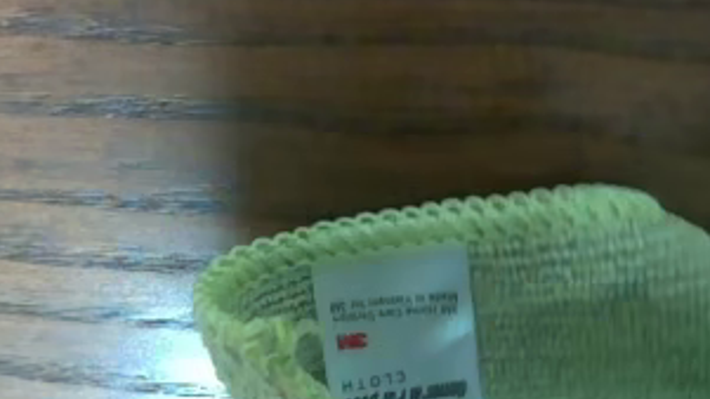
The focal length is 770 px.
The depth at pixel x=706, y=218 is 10.2 cm.
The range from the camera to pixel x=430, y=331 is 10.2 cm.
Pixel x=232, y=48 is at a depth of 10.2 cm.
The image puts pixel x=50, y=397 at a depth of 11.6 cm.
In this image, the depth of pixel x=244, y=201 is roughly 10.7 cm.
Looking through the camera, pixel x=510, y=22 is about 9.9 cm away.
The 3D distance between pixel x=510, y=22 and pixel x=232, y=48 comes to 3.6 cm.
